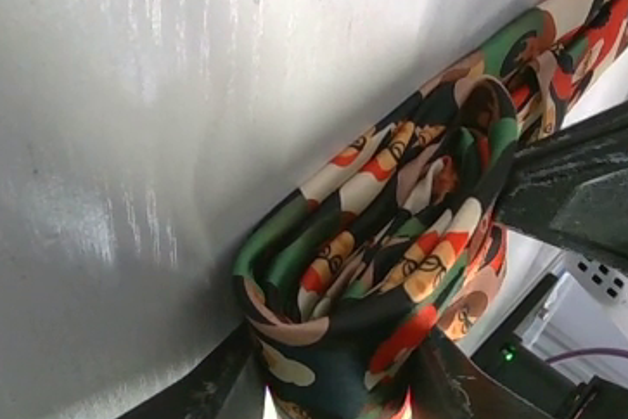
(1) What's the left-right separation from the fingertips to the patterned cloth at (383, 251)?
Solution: 1.2 centimeters right
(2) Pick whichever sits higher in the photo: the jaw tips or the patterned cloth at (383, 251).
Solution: the patterned cloth at (383, 251)
